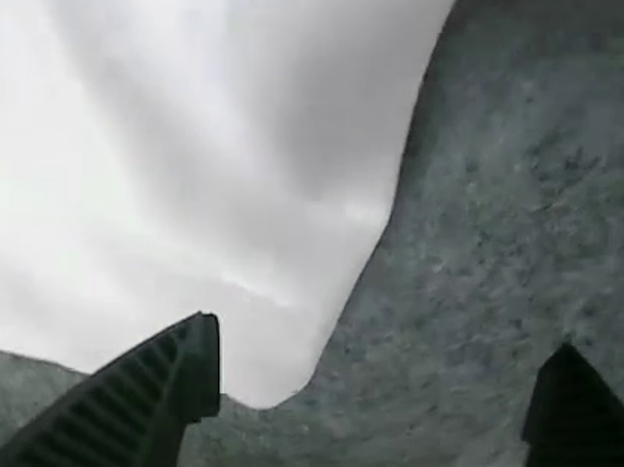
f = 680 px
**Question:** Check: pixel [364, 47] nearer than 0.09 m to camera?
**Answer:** No

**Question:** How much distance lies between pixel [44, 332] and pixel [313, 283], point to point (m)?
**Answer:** Approx. 0.080 m

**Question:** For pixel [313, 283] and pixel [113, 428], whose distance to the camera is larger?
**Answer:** Pixel [313, 283]

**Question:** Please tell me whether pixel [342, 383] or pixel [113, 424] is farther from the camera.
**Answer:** Pixel [342, 383]

